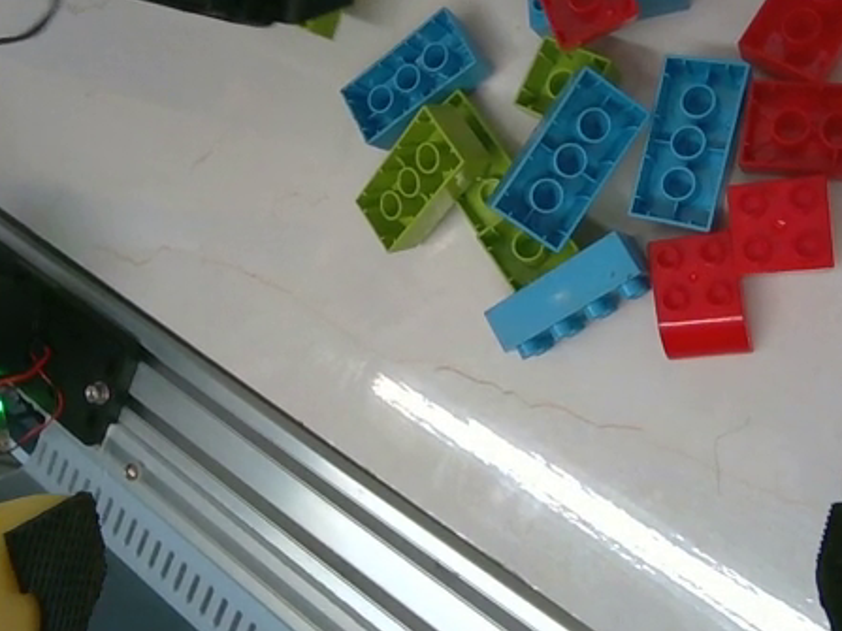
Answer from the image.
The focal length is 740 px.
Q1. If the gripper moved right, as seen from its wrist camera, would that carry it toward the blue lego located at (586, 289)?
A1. Yes

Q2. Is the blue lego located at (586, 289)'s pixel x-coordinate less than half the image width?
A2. No

